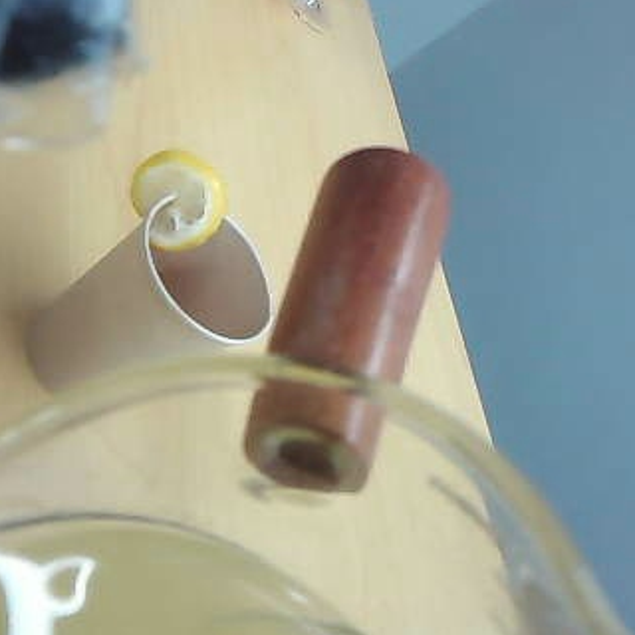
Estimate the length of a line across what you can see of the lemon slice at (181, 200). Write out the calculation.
Physical size ~ 4.3 cm
Opposite edges: (157, 152), (201, 241)
Size in the image = sqrt((201 - 157)**2 + (241 - 152)**2) = 99 px
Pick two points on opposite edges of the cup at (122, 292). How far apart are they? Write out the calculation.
Physical size ~ 10.2 cm
Opposite edges: (40, 312), (258, 259)
Size in the image = sqrt((258 - 40)**2 + (312 - 259)**2) = 224 px
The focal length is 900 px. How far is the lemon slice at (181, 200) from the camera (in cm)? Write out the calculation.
Depth = focal length * physical size / size in the image = 900 * 4.3 / 99 = 39.1 cm
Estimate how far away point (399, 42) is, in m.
2.72
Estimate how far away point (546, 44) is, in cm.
240.2
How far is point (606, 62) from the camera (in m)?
2.24
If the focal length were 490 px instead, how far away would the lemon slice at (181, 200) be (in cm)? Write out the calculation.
Depth = focal length * physical size / size in the image = 490 * 4.3 / 99 = 21.3 cm
